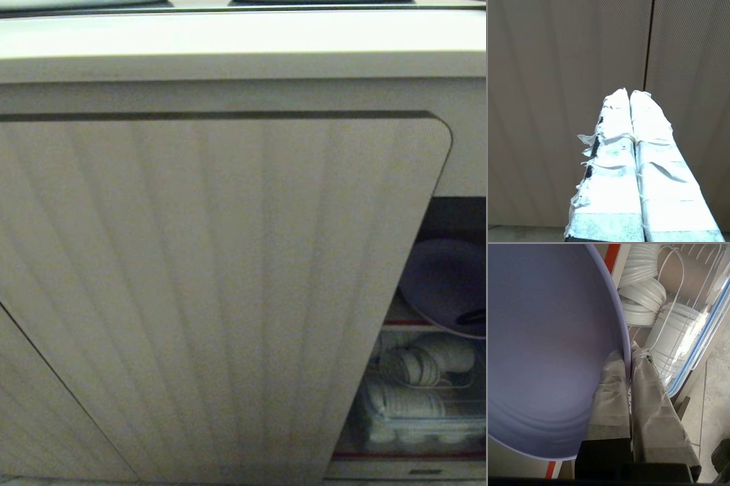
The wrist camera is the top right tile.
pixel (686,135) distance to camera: 441 mm
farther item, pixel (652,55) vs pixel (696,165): pixel (696,165)
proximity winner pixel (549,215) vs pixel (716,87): pixel (716,87)
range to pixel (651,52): 332 mm
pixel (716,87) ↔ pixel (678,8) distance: 118 mm
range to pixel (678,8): 293 mm
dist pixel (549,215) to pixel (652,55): 465 mm
